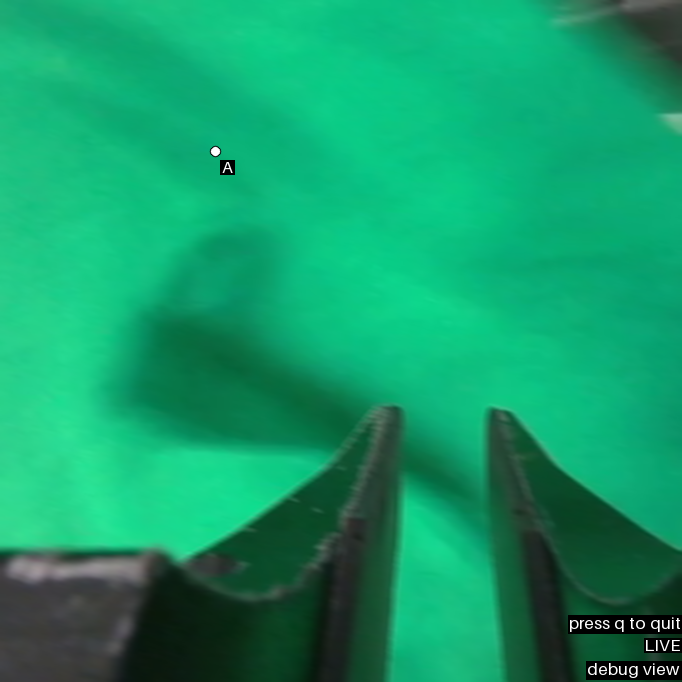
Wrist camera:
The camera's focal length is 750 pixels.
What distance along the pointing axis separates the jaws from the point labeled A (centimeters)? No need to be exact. 10
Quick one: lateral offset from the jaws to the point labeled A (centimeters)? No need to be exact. 7 left
